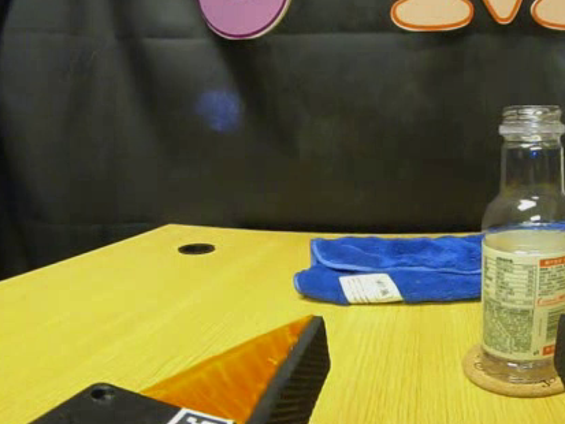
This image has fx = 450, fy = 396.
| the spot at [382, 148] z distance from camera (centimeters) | 58.5 |
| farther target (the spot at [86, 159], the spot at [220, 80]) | spot at [86, 159] |
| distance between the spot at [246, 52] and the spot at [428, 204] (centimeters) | 36.1 |
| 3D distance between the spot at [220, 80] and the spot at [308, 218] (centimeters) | 26.6 |
